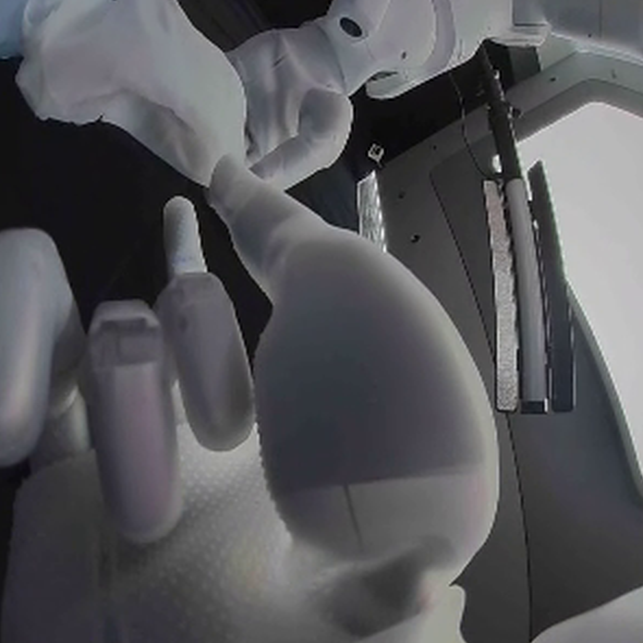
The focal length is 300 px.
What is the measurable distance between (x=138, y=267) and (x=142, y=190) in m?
0.176

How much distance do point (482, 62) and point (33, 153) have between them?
0.993 meters

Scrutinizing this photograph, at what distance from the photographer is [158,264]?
61.2 cm

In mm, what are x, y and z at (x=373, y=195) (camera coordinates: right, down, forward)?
(502, -907, 2585)

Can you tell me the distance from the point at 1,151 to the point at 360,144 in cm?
282.4

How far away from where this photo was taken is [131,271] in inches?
21.78

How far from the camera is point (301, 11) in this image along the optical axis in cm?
197.4

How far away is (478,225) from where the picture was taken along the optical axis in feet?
6.117

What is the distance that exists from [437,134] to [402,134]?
356 millimetres

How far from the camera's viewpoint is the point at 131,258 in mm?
558

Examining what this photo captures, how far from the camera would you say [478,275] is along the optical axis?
67.32 inches

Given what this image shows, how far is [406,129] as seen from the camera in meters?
2.596

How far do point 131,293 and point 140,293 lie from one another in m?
0.023

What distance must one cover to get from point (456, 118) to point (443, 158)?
520 millimetres

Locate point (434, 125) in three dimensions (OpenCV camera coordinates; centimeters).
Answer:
(118.6, -148.5, 256.6)

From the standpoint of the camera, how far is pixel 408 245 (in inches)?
82.49

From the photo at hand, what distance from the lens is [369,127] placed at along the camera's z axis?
8.455ft

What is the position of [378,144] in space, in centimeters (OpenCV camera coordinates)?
(60.5, -135.9, 267.4)
